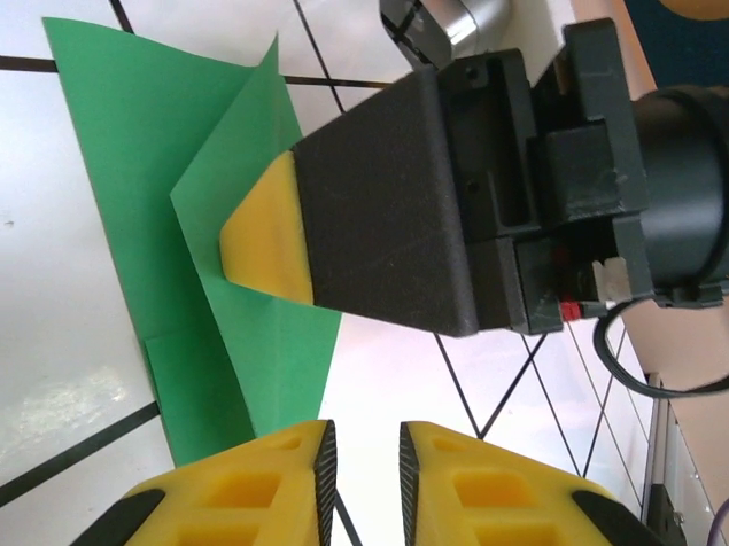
Point <202, 106> or point <293, 204>: which one is nearer the camera?
point <293, 204>
Camera distance of point <129, 321>?
That's 124 mm.
What's the distance from my viewpoint to point <284, 263>?
Estimated at 109 mm.
From the camera's point of view, is point <29, 285> more than 70 mm away? Return a boolean.
True
